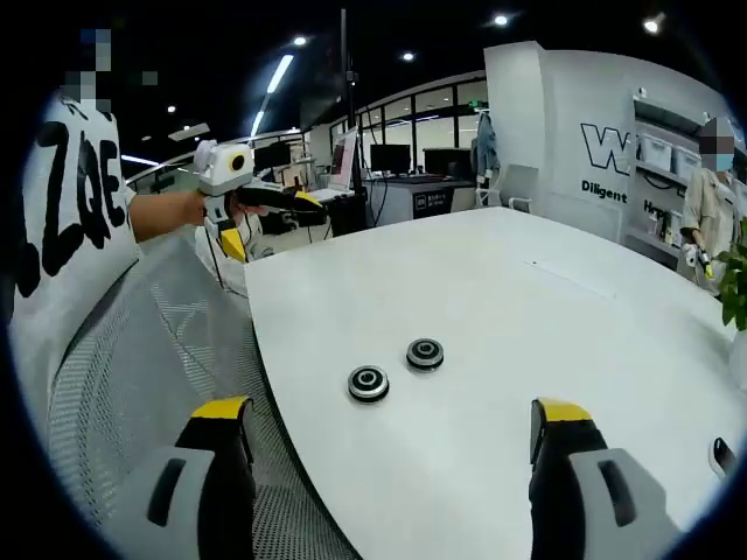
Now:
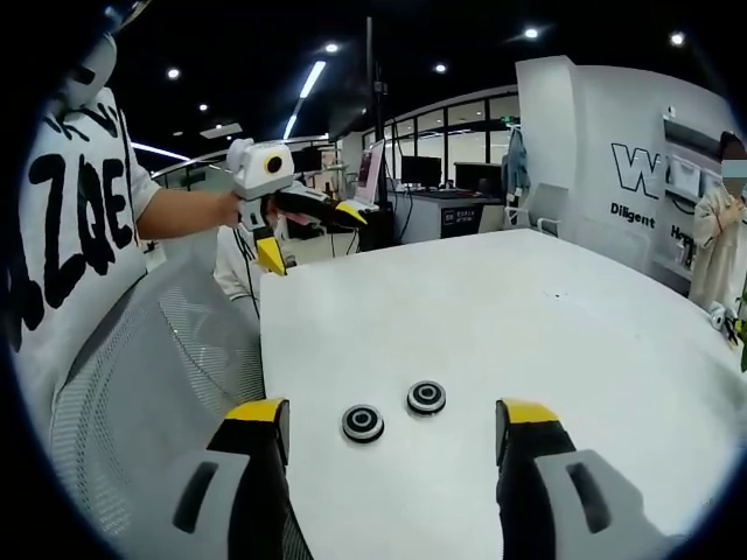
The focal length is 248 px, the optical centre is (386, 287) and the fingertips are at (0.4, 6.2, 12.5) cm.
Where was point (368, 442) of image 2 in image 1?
[375, 401]
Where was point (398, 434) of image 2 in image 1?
[402, 391]
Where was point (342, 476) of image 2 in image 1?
[354, 437]
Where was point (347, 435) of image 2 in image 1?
[353, 396]
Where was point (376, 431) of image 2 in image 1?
[382, 389]
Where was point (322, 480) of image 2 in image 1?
[335, 443]
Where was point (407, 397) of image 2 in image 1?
[407, 354]
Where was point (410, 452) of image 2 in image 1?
[414, 407]
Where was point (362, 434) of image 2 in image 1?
[369, 393]
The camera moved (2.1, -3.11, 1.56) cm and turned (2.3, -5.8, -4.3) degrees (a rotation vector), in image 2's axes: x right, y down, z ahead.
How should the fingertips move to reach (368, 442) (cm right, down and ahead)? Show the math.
In image 1: (375, 401)
Lens distortion: too large to triangulate
Depth by eye ≈ 21.6 cm
Right of the camera ≈ -1.8 cm
Down from the camera ≈ 15.8 cm
From the fingertips = (right, down, depth) - fingertips = (-1.8, 15.8, 21.6) - (0.4, 6.2, 12.5) = (-2.2, 9.6, 9.1) cm
Would closing now pinch that exact spot? no
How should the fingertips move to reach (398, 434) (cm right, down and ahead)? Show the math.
In image 1: (402, 391)
Lens distortion: too large to triangulate
Depth by eye ≈ 22.5 cm
Right of the camera ≈ 1.3 cm
Down from the camera ≈ 15.4 cm
From the fingertips = (right, down, depth) - fingertips = (1.3, 15.4, 22.5) - (0.4, 6.2, 12.5) = (0.9, 9.2, 10.0) cm
Would closing now pinch that exact spot? no
